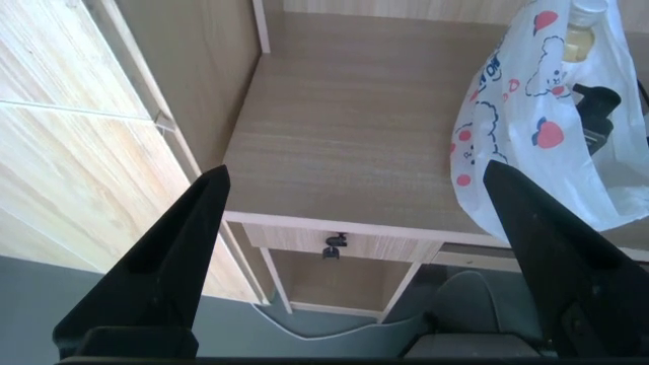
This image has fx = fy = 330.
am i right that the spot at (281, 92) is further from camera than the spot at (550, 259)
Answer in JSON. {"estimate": true}
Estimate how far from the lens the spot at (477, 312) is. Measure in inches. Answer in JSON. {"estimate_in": 41.4}
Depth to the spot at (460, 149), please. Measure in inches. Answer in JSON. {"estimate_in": 17.7}
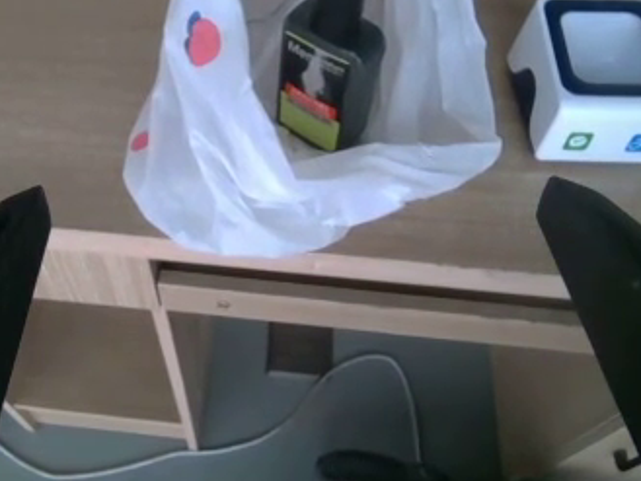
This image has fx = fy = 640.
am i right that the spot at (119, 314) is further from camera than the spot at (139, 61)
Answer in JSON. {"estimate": true}
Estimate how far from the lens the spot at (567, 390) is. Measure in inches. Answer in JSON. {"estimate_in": 36.3}
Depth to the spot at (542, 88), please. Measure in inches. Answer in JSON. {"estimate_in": 19.5}
